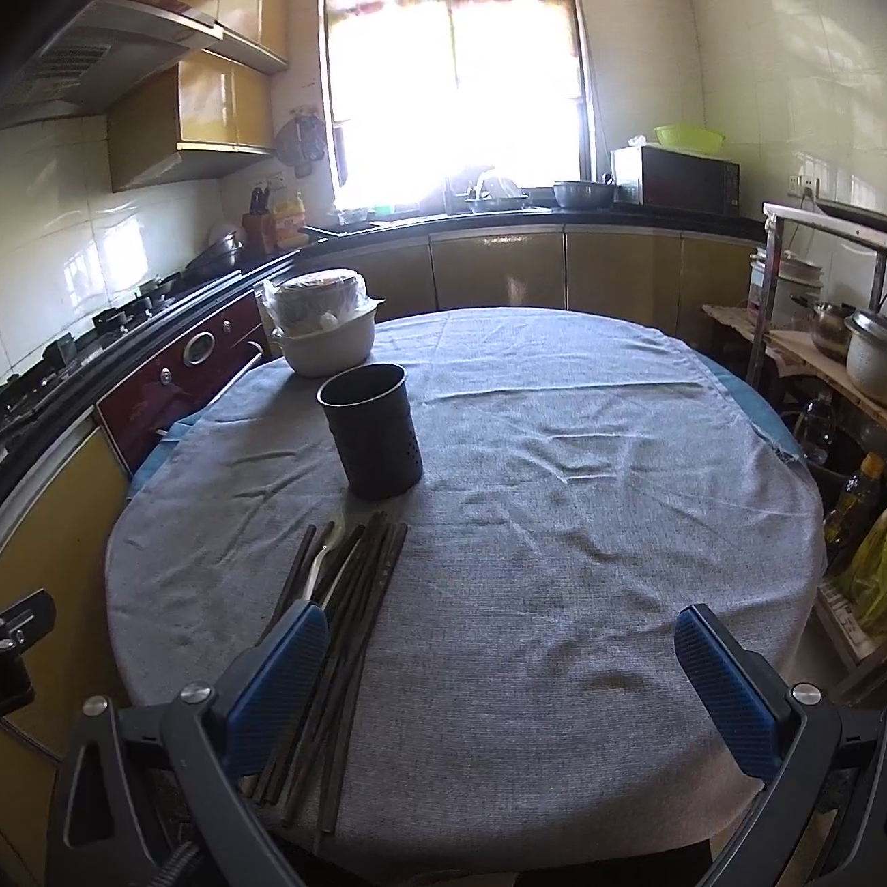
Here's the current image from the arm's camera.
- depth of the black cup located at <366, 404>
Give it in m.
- 0.317m
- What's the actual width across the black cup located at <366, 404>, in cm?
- 7.0cm
